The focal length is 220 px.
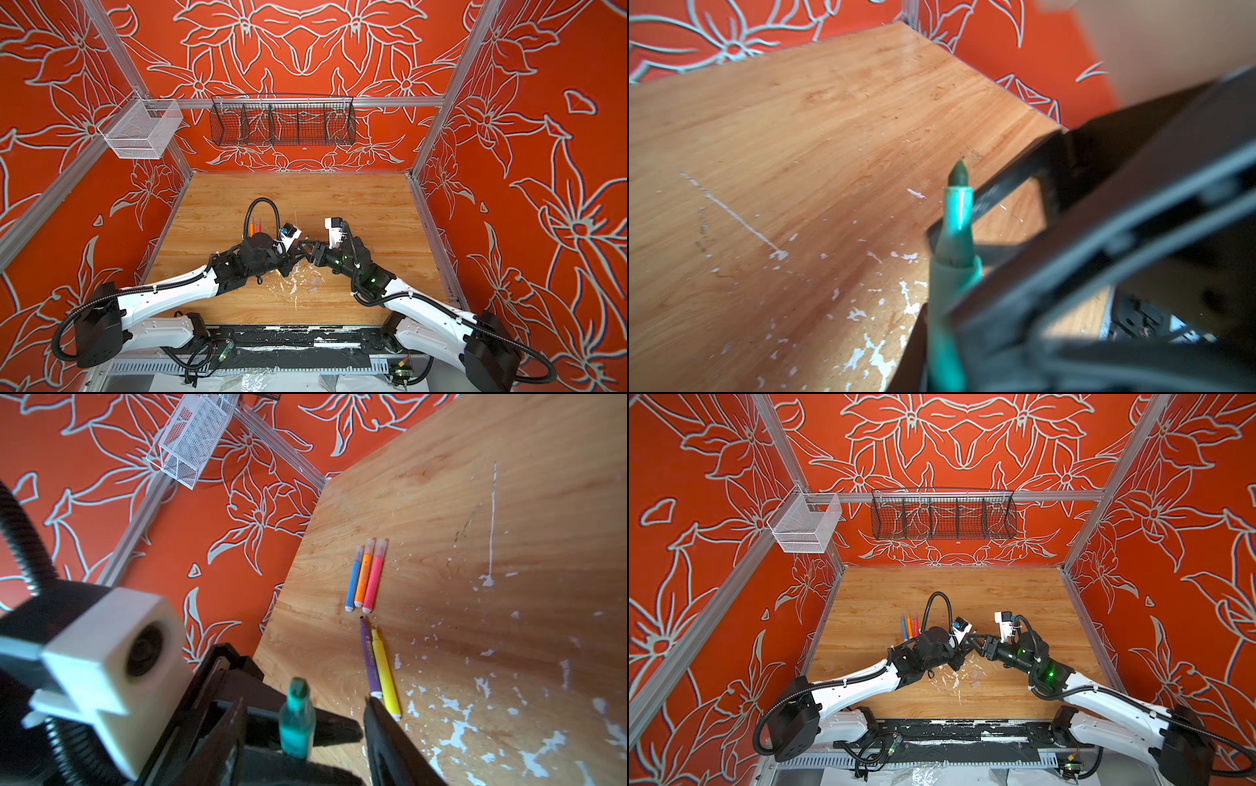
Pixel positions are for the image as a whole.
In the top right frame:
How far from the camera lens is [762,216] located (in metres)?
0.27

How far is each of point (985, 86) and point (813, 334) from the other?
0.54 m

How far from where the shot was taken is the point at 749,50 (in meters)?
0.44

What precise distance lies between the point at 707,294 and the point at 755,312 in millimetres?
49

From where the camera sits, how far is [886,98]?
0.44m

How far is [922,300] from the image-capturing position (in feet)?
0.83

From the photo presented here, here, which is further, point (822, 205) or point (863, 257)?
point (822, 205)

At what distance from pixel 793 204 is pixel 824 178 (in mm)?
49

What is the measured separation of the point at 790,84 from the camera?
0.40 meters

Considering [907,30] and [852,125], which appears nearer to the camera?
[852,125]

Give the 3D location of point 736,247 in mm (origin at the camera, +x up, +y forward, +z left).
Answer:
(-61, 243, 234)

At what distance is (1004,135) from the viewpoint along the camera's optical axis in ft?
1.48

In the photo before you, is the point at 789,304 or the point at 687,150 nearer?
the point at 789,304

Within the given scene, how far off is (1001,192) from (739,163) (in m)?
0.37

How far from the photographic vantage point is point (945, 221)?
2.68 inches

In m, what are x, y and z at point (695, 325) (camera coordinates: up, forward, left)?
(-0.117, 0.202, 0.233)

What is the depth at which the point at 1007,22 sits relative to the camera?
1.783ft
